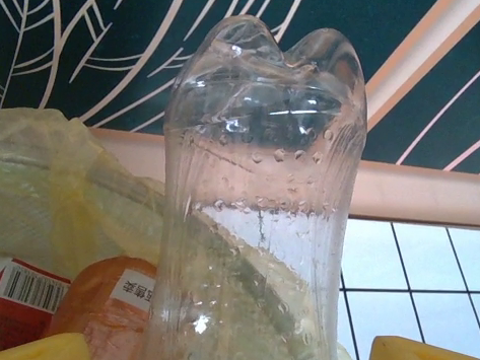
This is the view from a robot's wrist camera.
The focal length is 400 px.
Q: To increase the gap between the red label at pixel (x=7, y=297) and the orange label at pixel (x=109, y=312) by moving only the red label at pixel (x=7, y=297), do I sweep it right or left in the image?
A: left
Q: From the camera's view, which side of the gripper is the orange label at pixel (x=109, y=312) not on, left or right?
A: right
